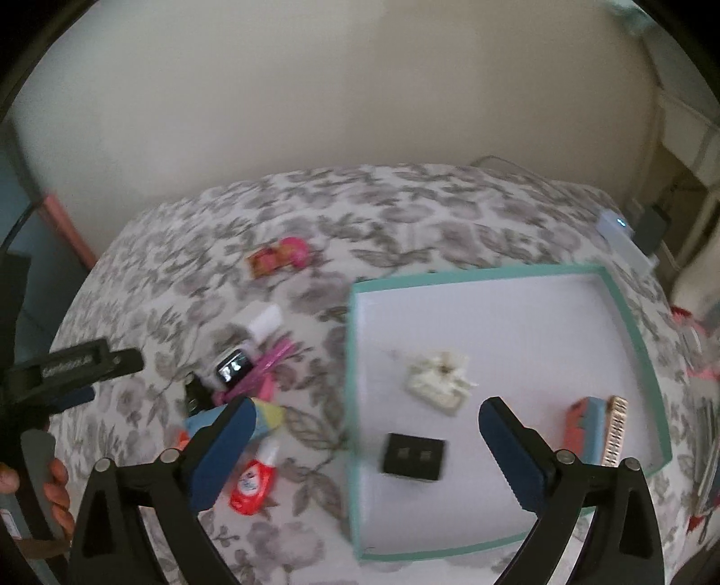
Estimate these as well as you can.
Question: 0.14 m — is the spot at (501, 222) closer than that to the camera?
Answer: no

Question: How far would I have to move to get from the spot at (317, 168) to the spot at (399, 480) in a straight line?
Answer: ~0.544 m

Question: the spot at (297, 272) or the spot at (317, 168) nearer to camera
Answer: the spot at (297, 272)

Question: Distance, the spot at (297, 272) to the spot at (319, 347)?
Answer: ~0.108 m

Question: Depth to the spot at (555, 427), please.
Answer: ~0.179 m

